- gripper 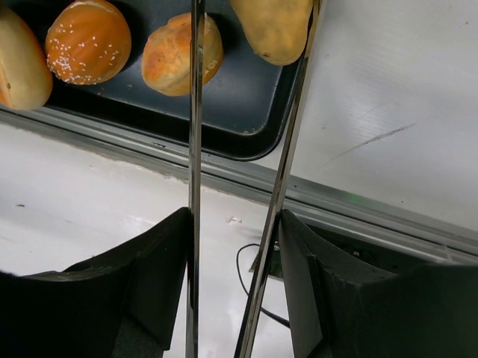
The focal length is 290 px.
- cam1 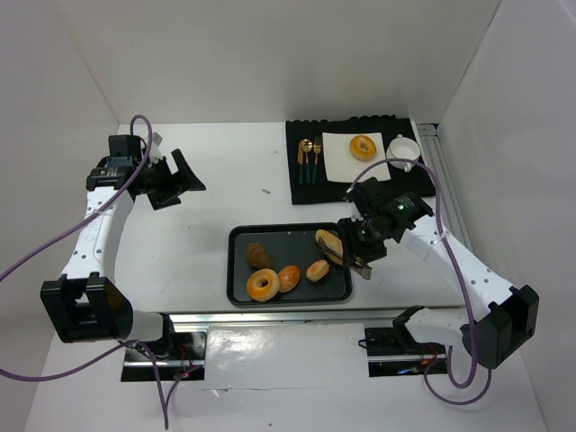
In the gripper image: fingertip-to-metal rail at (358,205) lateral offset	Right 13 cm.
